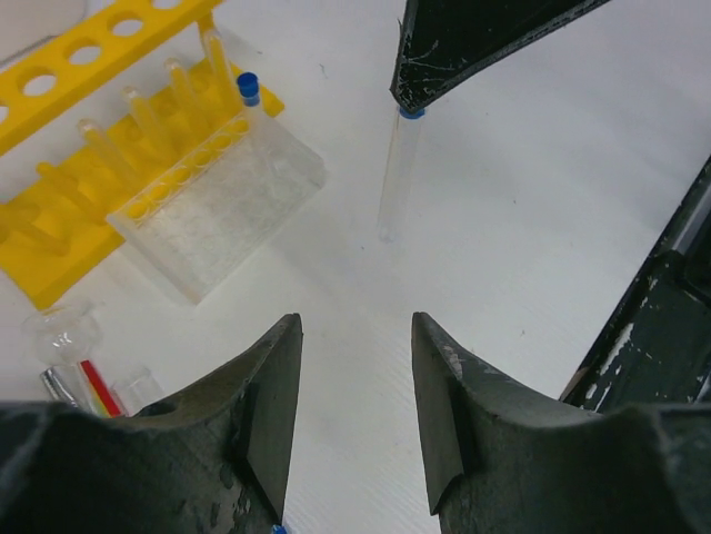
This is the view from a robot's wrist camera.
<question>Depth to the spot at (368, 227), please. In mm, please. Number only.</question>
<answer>330</answer>
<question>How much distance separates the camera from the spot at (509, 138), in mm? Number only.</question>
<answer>368</answer>
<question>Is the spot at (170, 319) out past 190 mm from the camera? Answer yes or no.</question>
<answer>Yes.</answer>
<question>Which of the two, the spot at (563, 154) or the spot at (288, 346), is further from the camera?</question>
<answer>spot at (563, 154)</answer>
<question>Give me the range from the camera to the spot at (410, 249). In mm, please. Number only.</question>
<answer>326</answer>
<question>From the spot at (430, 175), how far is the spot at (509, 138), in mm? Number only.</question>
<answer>81</answer>
